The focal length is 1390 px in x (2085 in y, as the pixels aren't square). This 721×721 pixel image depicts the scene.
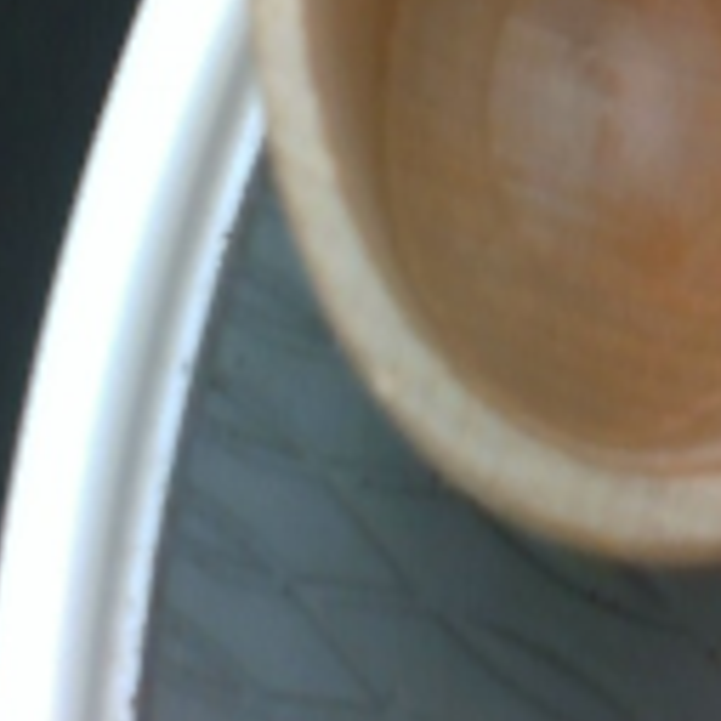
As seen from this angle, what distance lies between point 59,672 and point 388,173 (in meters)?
0.055

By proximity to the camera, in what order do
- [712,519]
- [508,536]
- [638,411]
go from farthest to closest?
1. [508,536]
2. [638,411]
3. [712,519]

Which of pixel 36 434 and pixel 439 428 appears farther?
pixel 36 434

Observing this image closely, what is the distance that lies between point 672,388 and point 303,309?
46 mm

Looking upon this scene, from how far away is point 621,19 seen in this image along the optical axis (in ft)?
0.489

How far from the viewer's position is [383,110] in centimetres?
14.7

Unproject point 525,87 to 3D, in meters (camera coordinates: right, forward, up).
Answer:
(0.018, 0.149, 0.020)

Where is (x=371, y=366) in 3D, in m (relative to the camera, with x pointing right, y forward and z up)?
(0.001, 0.097, 0.000)

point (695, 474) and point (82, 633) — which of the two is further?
point (82, 633)

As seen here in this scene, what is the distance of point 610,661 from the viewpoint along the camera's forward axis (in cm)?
16.4

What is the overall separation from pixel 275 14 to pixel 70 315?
2.70 inches

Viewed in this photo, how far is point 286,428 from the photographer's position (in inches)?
6.63

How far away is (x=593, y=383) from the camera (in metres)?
0.147

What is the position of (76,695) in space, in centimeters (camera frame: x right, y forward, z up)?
(-3.3, 16.4, -2.6)

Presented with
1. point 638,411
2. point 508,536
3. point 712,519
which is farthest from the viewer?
point 508,536

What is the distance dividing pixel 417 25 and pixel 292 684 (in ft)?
0.180

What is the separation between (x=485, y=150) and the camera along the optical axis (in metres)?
0.149

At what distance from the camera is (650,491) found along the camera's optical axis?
0.095 m

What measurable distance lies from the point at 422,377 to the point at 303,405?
0.238ft

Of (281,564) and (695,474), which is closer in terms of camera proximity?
(695,474)

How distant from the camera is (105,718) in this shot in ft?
0.544

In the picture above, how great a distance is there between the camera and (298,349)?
0.169 metres
